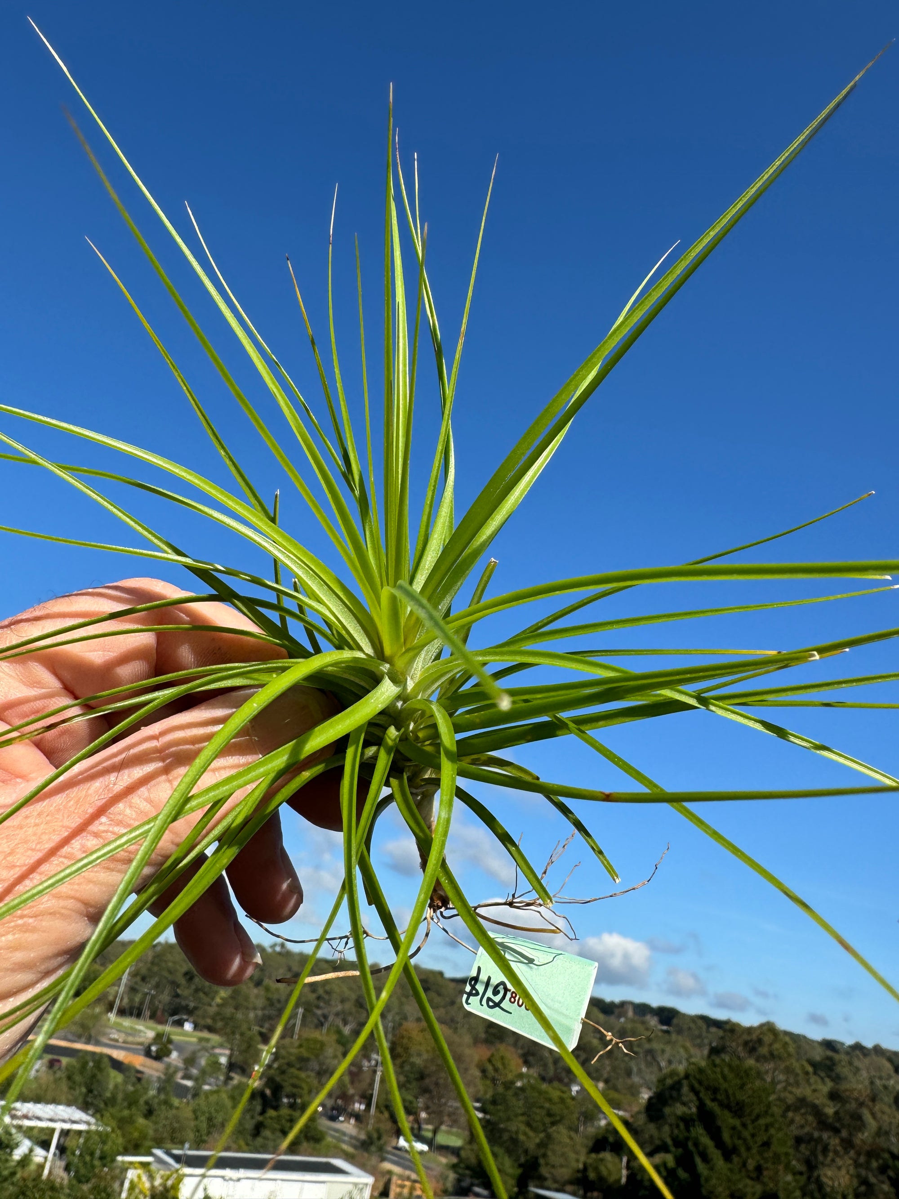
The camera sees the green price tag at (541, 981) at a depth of 29cm.
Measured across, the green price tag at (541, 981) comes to 3cm.
